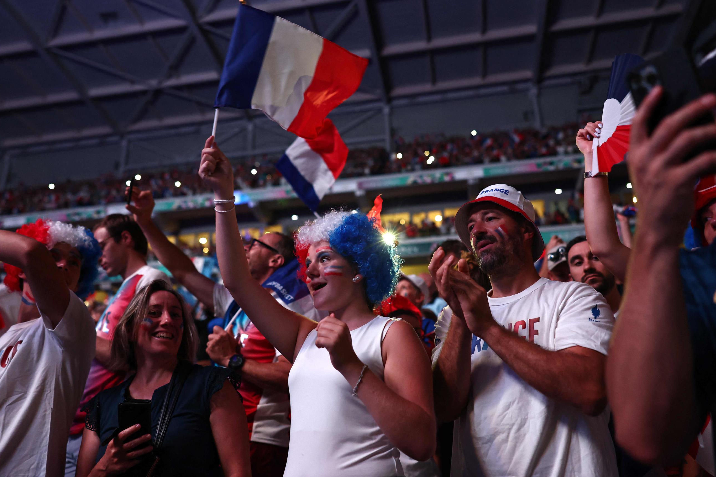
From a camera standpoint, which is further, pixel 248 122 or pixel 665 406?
pixel 248 122

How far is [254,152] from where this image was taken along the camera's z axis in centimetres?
2097

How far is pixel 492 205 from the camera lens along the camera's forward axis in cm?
217

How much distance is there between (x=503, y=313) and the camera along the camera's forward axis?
6.31 feet

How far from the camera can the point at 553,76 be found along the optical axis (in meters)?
19.3

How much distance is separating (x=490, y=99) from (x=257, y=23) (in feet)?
61.3

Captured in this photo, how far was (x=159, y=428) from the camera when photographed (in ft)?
6.62

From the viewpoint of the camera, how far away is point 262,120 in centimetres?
2147

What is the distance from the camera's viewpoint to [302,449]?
162cm

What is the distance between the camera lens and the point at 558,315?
71.5 inches

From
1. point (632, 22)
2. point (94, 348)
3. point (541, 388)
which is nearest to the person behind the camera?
point (541, 388)

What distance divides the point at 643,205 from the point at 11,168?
2719 cm

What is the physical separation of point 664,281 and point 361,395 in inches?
36.4

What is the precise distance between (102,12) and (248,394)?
761 inches

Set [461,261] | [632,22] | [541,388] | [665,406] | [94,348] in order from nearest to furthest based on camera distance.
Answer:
[665,406], [541,388], [461,261], [94,348], [632,22]

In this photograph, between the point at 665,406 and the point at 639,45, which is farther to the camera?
the point at 639,45

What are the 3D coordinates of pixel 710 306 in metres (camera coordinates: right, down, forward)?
(0.64, 0.12, 0.94)

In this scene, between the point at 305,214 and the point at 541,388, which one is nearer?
the point at 541,388

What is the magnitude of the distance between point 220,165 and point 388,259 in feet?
2.57

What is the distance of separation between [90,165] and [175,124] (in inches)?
175

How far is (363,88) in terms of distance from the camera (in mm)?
20032

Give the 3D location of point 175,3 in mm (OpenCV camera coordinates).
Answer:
(-6143, -7894, 17245)

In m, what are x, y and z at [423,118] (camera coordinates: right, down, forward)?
(2.57, -4.73, 20.38)
